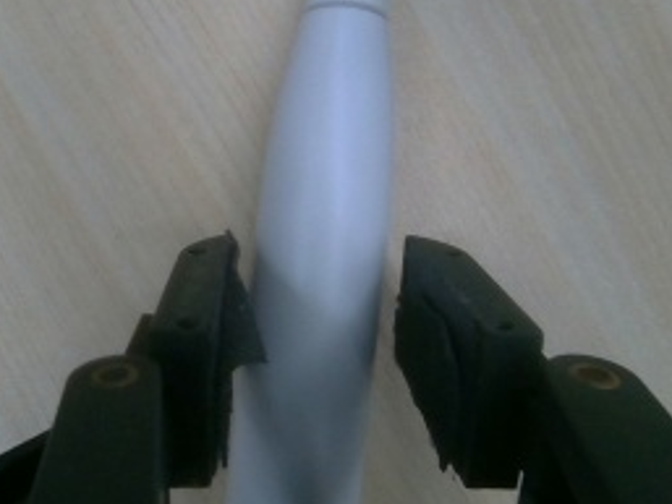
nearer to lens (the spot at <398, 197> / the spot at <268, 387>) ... the spot at <268, 387>
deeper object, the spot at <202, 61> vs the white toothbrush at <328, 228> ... the spot at <202, 61>
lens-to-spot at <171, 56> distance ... 116 millimeters
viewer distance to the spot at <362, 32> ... 90 millimeters
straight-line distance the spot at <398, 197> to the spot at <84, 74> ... 72 millimeters
